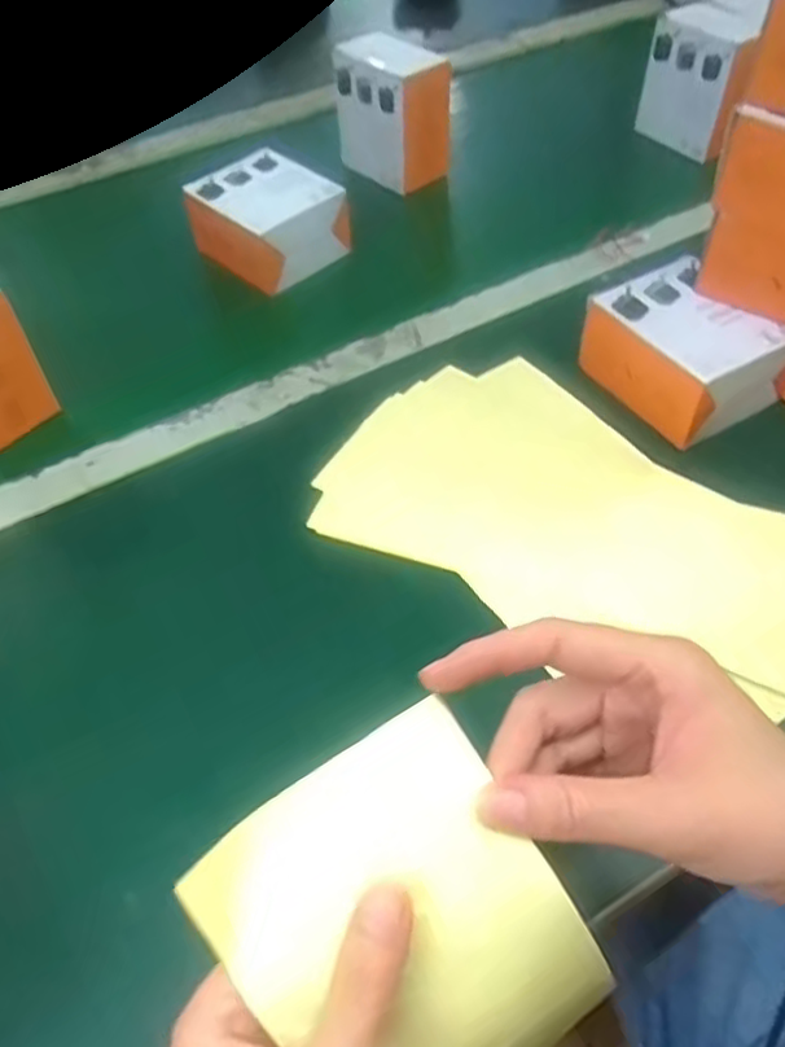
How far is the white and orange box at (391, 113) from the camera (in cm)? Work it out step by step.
Edges: (395, 35), (395, 193)
Physical span ≈ 15.2 cm
Apparent span = 193 − 35 = 158 px
Focal length ≈ 800 px
Distance from the camera = focal length × physical span ÷ apparent span = 800 × 15.2 ÷ 158 = 77.0 cm
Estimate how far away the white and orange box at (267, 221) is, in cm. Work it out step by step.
Edges: (202, 255), (343, 187)
Physical span ≈ 13.9 cm
Apparent span = √((343 − 202)² + (255 − 187)²) = 157 px
Distance from the camera = focal length × physical span ÷ apparent span = 800 × 13.9 ÷ 157 = 70.8 cm
